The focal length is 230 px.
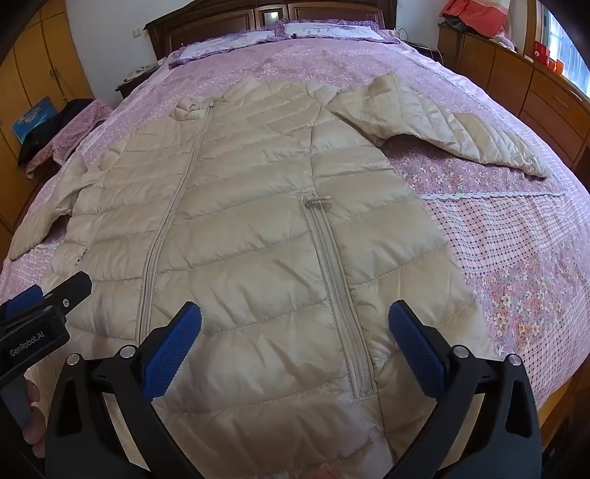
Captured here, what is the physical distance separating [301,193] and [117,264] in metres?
0.174

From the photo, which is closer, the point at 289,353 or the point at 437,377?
the point at 437,377

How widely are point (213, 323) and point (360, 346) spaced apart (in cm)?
8.5

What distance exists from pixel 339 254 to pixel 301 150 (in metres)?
0.115

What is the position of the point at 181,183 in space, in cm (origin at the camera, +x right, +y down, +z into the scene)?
(-11.6, -6.0, 21.0)

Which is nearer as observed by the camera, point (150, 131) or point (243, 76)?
point (150, 131)

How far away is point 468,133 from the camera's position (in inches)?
9.16

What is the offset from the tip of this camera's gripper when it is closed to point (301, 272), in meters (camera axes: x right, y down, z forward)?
(0.004, -0.017, 0.009)

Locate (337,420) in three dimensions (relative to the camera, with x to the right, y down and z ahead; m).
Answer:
(0.023, 0.093, 0.090)

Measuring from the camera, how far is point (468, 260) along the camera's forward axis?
14.5 cm

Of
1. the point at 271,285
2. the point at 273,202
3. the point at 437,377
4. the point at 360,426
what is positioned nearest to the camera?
the point at 437,377

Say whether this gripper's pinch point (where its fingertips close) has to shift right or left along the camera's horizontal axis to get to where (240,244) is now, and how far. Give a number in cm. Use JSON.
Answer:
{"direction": "left", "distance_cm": 3.7}

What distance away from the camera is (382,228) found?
0.145 metres

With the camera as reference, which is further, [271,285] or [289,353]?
[271,285]

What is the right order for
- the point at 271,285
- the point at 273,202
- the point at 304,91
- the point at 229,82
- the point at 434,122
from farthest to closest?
the point at 229,82
the point at 304,91
the point at 434,122
the point at 273,202
the point at 271,285

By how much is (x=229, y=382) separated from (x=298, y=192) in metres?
0.142

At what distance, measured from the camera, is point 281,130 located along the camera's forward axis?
22.7 cm

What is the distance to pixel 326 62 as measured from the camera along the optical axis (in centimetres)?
51.2

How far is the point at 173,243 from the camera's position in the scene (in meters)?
0.162

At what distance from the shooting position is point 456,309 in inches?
4.22

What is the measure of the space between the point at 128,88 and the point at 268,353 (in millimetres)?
2112

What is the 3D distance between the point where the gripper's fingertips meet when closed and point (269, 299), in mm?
15

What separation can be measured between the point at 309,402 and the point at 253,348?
0.142 feet

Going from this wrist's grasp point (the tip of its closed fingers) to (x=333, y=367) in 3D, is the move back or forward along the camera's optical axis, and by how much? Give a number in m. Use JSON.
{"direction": "back", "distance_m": 0.023}

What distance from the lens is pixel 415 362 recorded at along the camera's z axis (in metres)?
0.073

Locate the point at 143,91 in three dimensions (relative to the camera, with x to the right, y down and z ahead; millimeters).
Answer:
(-710, -711, 729)

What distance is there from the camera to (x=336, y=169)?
7.36 inches
